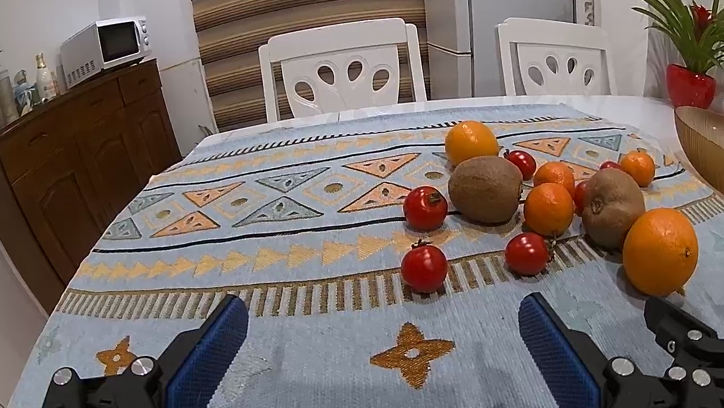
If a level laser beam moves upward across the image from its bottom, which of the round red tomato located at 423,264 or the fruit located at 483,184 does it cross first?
The round red tomato.
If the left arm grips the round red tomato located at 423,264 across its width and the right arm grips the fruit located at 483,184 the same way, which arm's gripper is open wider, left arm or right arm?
Right arm.
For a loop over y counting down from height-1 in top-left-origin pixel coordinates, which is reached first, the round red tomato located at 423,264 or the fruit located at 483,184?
The round red tomato.
